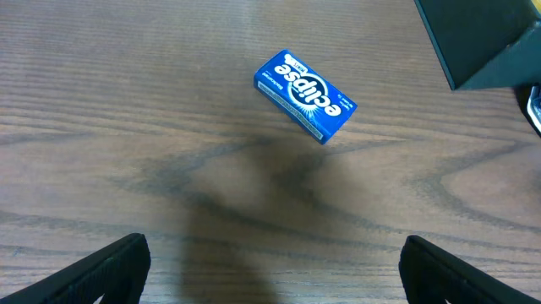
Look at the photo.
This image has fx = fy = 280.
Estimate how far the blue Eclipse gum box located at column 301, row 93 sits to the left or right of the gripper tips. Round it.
2 cm to the right
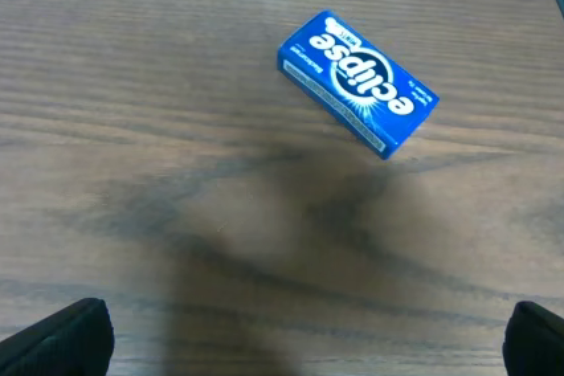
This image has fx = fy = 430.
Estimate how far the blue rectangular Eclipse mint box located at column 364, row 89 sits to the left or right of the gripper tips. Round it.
3 cm to the right
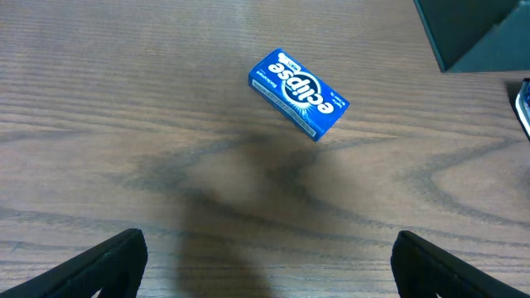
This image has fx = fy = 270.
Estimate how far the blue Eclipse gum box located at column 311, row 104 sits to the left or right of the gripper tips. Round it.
3 cm to the right
